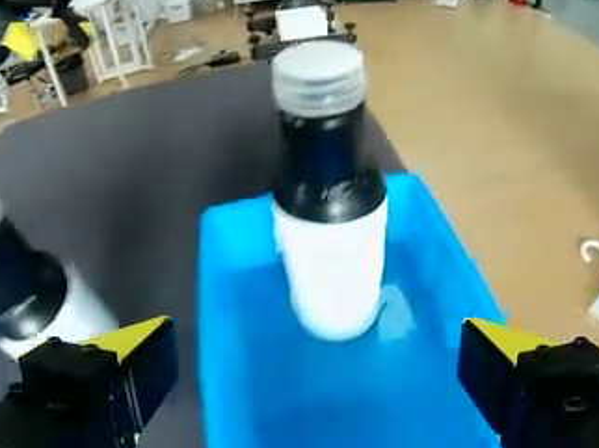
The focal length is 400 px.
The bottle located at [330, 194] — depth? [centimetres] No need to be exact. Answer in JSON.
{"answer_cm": 19}
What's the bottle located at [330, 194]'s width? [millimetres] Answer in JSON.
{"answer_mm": 58}
